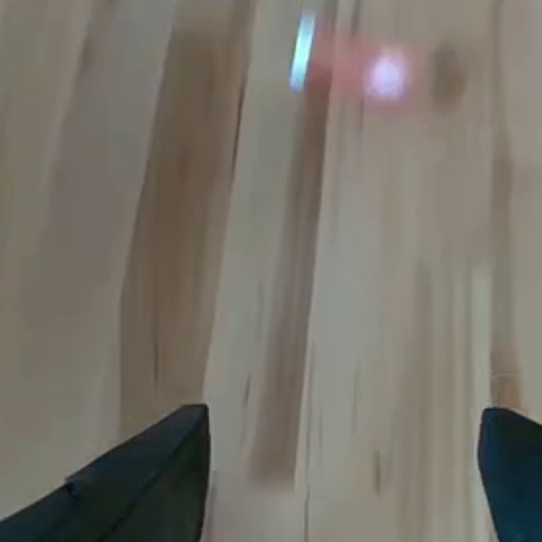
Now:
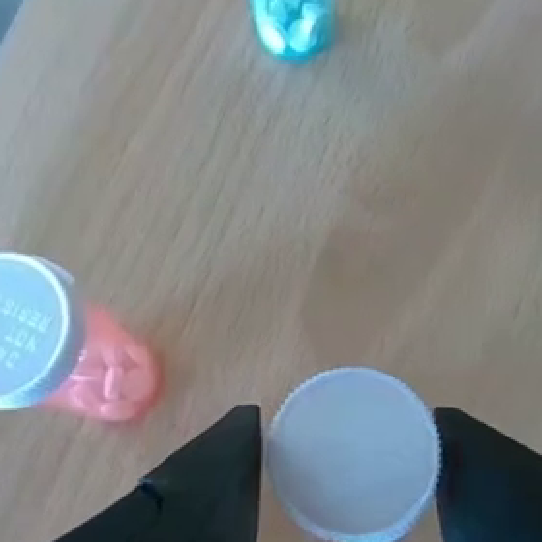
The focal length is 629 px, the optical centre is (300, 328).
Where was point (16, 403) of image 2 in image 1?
out of view
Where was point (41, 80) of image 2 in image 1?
out of view
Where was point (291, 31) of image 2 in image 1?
out of view
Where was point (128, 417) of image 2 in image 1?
out of view
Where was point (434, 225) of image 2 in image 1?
out of view
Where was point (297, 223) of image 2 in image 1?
out of view
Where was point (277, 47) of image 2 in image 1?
out of view
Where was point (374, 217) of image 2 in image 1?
out of view
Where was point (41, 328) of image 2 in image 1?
out of view
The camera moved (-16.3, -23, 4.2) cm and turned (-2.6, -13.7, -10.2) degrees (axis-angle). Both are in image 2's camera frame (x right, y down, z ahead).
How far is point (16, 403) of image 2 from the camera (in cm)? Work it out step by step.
In image 1: out of view, so can't triangulate
Depth ≈ 10.4 cm
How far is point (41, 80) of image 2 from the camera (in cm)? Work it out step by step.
In image 1: out of view, so can't triangulate
Depth ≈ 18.7 cm
